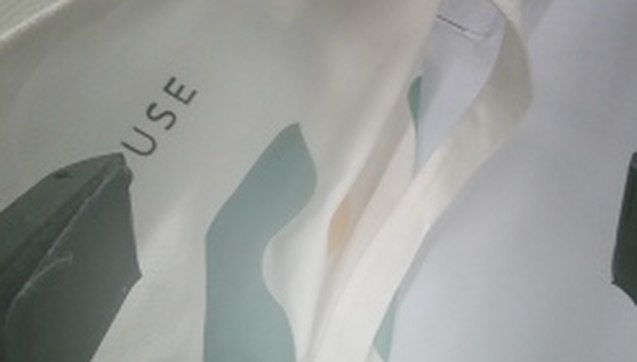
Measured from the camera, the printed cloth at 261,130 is 0.214 metres away.
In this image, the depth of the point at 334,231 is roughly 0.262 metres.
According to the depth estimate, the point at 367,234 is 0.273 metres from the camera.
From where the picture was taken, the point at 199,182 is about 0.180 metres away.
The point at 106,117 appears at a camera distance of 0.153 metres.
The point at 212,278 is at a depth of 0.210 metres.
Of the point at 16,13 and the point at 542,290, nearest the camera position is the point at 16,13.
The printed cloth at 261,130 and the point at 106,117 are 0.071 metres apart.
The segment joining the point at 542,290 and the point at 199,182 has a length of 0.194 metres.
